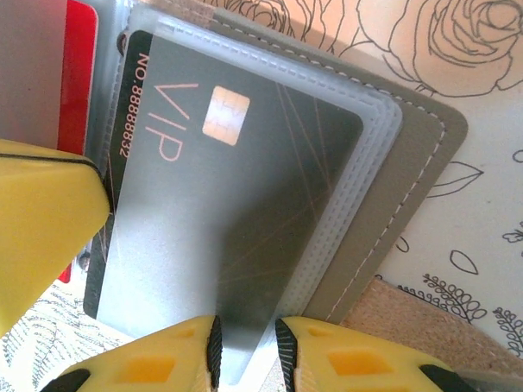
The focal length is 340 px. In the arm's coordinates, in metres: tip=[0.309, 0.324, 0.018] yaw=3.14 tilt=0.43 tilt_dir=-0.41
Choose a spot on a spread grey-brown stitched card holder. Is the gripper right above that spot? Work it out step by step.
Spread grey-brown stitched card holder: pixel (418, 149)
Where the gripper would land: (253, 329)
Error right in the picture ≈ 0.036 m
Error up in the picture ≈ 0.050 m
Picture right, in the arm's axes = (cos(yaw), sin(yaw)) = (cos(3.14), sin(3.14)) = (-1.000, 0.002)
Picture up, in the arm's axes = (-sin(yaw), cos(yaw)) = (-0.002, -1.000)
Move = error right × picture right + error up × picture up = 0.036 × (-1.000, 0.002) + 0.050 × (-0.002, -1.000) = (-0.036, -0.050) m
Goal = tip + move = (0.309, 0.324) + (-0.036, -0.050) = (0.273, 0.274) m
Distance to move = √((-0.036)² + (-0.050)²) = 0.062 m
Lined up (within 0.02 m)? 0.062 ≥ 0.02, so no
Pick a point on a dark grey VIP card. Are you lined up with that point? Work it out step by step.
Dark grey VIP card: pixel (255, 193)
Where the gripper would land: (253, 329)
Error right in the picture ≈ 0.003 m
Error up in the picture ≈ 0.040 m
Picture right, in the arm's axes = (cos(yaw), sin(yaw)) = (cos(3.14), sin(3.14)) = (-1.000, 0.002)
Picture up, in the arm's axes = (-sin(yaw), cos(yaw)) = (-0.002, -1.000)
Move = error right × picture right + error up × picture up = 0.003 × (-1.000, 0.002) + 0.040 × (-0.002, -1.000) = (-0.003, -0.040) m
Goal = tip + move = (0.309, 0.324) + (-0.003, -0.040) = (0.306, 0.284) m
Distance to move = √((-0.003)² + (-0.040)²) = 0.040 m
Lined up (within 0.02 m)? 0.040 ≥ 0.02, so no
